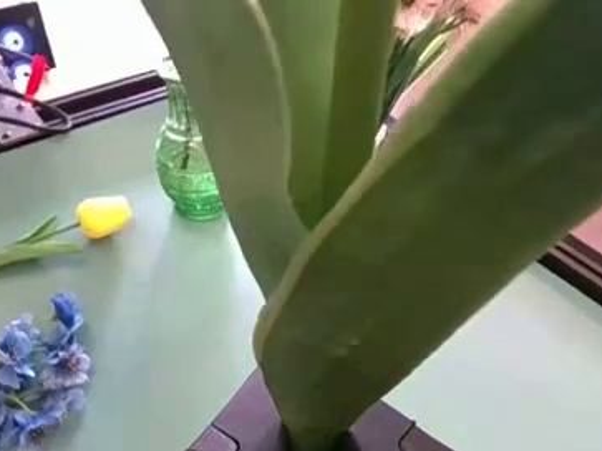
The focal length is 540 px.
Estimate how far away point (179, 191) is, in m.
0.47
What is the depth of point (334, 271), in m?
0.07
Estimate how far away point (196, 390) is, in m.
0.37
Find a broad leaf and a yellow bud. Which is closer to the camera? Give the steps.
Broad leaf: pixel (589, 83), depth ≈ 4.8 cm
Yellow bud: pixel (101, 213), depth ≈ 46.4 cm
Depths: 4.8 < 46.4
Closer: broad leaf
